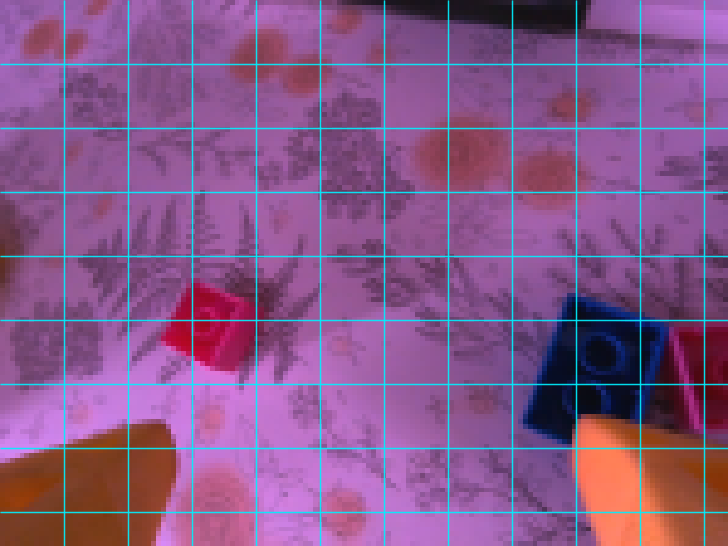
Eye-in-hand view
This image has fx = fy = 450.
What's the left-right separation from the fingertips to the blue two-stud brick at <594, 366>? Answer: 0.076 m to the right.
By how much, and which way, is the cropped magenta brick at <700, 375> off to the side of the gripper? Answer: Best guess: 0.105 m to the right.
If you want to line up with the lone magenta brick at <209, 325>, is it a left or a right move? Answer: left
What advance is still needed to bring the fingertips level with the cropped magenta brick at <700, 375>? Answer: 0.043 m or so.
